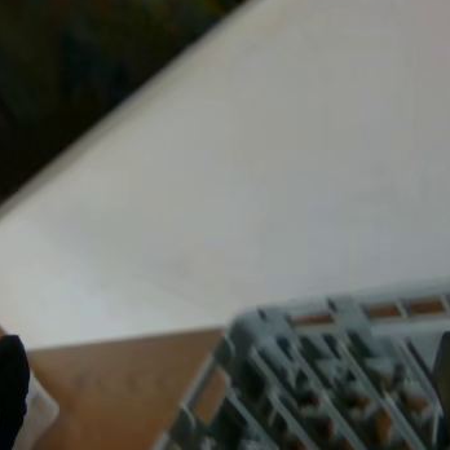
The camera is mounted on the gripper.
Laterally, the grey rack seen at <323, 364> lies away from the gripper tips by 11.4cm right.
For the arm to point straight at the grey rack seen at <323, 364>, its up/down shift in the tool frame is 27.8cm down.
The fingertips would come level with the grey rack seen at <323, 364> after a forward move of 29.0cm.
